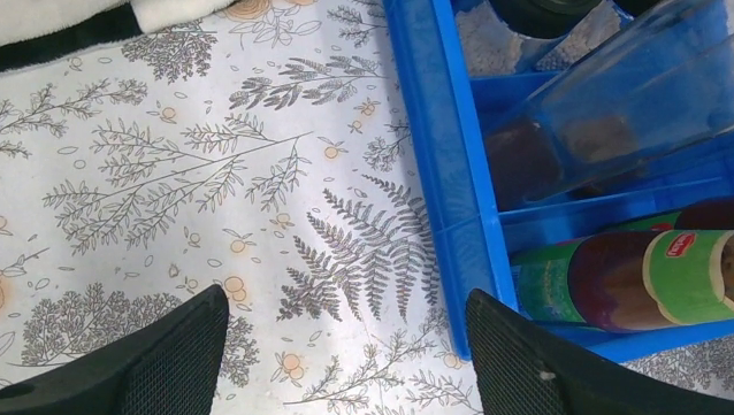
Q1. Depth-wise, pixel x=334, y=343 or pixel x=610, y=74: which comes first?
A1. pixel x=610, y=74

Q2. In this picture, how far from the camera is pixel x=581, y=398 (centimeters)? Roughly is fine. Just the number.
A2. 8

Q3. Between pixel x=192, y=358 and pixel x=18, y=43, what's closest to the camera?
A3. pixel x=192, y=358

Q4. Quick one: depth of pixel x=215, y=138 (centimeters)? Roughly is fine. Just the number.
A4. 32

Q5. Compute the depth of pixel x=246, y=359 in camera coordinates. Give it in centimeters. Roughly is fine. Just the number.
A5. 29

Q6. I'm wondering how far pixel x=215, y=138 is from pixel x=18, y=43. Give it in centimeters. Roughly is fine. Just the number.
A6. 12

